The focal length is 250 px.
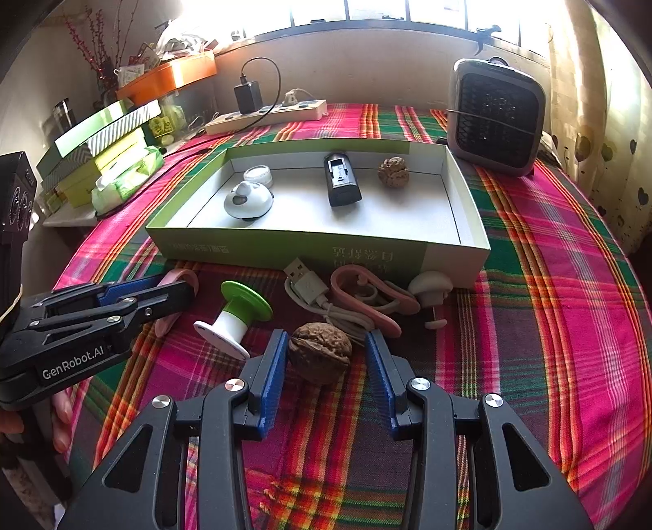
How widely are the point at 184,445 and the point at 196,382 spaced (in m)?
0.070

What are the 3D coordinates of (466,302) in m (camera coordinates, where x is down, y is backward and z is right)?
(0.022, -0.136, 0.086)

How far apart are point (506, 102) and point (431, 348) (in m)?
0.261

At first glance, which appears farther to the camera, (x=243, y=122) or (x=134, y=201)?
(x=243, y=122)

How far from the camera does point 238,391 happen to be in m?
0.072

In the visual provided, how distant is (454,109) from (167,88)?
58.2 centimetres

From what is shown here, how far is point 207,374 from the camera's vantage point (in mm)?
122

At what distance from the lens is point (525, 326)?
118mm

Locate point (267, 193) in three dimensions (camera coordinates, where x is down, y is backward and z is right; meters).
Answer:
(-0.062, -0.210, -0.051)

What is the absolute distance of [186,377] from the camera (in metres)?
0.121

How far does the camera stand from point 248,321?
127 millimetres

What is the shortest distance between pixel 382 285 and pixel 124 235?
301 mm

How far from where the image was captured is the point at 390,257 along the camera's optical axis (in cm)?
13.3

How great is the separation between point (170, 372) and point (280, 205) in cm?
16.0

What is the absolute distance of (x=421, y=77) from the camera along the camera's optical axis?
0.432 metres

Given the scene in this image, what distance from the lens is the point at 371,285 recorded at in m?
0.135

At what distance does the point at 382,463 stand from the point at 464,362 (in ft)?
0.219

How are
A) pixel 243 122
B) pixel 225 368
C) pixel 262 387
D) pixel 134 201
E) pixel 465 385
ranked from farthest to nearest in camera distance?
pixel 243 122 > pixel 134 201 > pixel 225 368 > pixel 465 385 > pixel 262 387

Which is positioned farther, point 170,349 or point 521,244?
point 521,244

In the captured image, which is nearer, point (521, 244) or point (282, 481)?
point (282, 481)

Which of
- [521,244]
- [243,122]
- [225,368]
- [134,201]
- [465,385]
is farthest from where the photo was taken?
[243,122]

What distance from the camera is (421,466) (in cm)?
4.3

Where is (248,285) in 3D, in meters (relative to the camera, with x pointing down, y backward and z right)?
(0.013, -0.162, -0.052)
